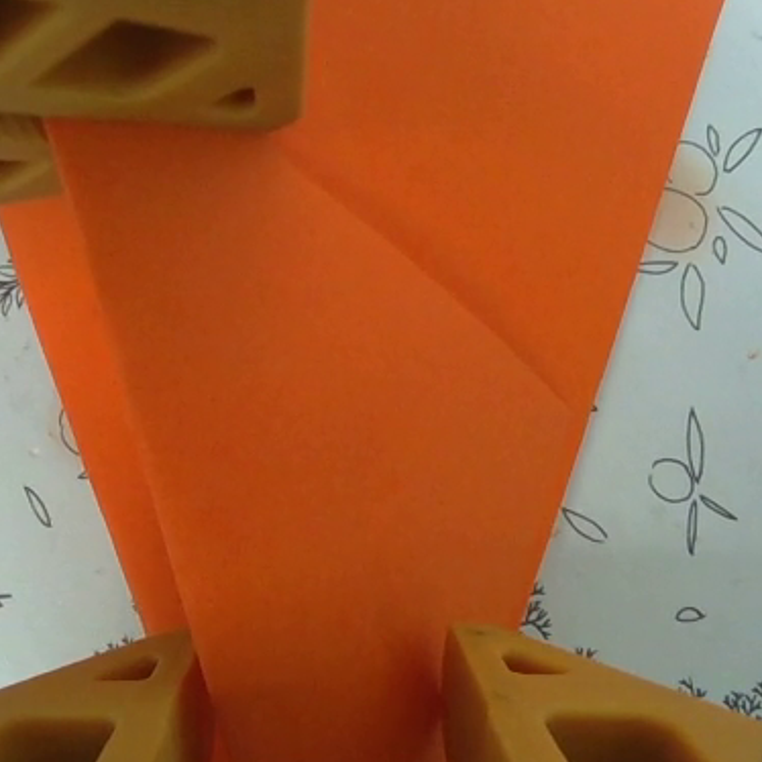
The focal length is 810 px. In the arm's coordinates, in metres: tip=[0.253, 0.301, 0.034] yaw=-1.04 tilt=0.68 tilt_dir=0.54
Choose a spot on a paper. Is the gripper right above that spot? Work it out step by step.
Paper: at (343, 400)
Where the gripper would land: (329, 663)
Error right in the picture ≈ 0.002 m
Error up in the picture ≈ 0.033 m
Picture right, in the arm's axes = (cos(yaw), sin(yaw)) = (cos(-1.04), sin(-1.04)) = (0.506, -0.862)
Picture up, in the arm's axes = (-sin(yaw), cos(yaw)) = (0.862, 0.506)
Move = error right · picture right + error up · picture up = 0.002 · (0.506, -0.862) + 0.033 · (0.862, 0.506) = (0.029, 0.015) m
Goal = tip + move = (0.253, 0.301) + (0.029, 0.015) = (0.282, 0.316) m
Length of the move = √(0.029² + 0.015²) = 0.033 m
Lined up (within 0.02 m)? 0.033 ≥ 0.02, so no
